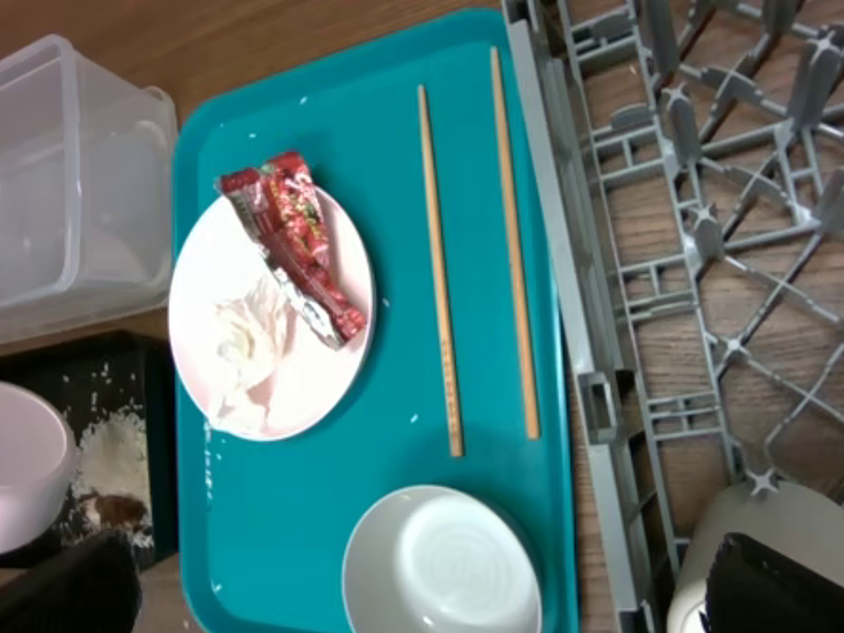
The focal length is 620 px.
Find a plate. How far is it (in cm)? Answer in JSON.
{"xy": [221, 267], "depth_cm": 47.1}
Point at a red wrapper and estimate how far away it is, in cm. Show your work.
Pixel: (270, 192)
Endpoints: (258, 171), (359, 332)
Span in the image = sqrt((359 - 258)^2 + (332 - 171)^2) = 190 px
Real span: about 12.6 cm
Depth = focal length * real span / span in the image = 620 * 12.6 / 190 = 41.1 cm
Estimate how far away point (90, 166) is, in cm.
42.9
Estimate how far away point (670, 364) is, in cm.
32.8
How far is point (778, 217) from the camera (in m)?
0.304
